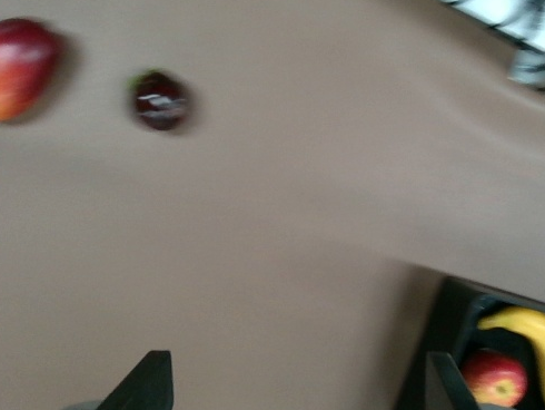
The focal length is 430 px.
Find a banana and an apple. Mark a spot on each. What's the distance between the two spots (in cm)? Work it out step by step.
Banana: at (536, 325), depth ≈ 55.4 cm
Apple: at (15, 55), depth ≈ 40.3 cm
Offset across the image ≈ 63.8 cm
Depth offset = 55.4 - 40.3 = 15.1 cm
Distance = sqrt(offset across the image^2 + depth offset^2) = sqrt(63.8^2 + 15.1^2) = 65.6 cm
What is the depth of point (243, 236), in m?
0.517
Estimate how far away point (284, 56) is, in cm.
49.4
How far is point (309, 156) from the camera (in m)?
0.517
